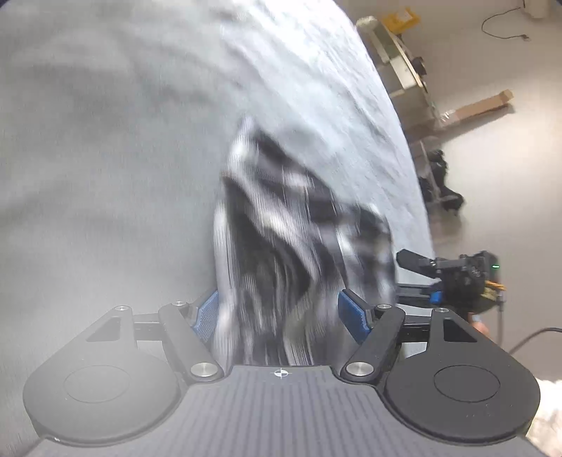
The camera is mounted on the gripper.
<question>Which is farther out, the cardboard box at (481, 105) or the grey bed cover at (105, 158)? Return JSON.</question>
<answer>{"answer": "cardboard box"}</answer>
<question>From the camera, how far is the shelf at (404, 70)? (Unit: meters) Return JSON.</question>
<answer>{"answer_m": 1.318}</answer>
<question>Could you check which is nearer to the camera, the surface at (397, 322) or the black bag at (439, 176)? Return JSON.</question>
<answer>{"answer": "surface at (397, 322)"}</answer>
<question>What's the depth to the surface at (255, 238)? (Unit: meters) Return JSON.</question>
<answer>{"answer_m": 0.163}</answer>
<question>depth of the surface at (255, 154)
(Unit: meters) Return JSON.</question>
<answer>{"answer_m": 0.194}</answer>
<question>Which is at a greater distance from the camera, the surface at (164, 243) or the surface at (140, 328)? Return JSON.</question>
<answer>{"answer": "surface at (164, 243)"}</answer>
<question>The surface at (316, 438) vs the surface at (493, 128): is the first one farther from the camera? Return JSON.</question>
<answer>{"answer": false}</answer>
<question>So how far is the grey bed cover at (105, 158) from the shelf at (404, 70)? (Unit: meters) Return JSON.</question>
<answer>{"answer_m": 1.785}</answer>
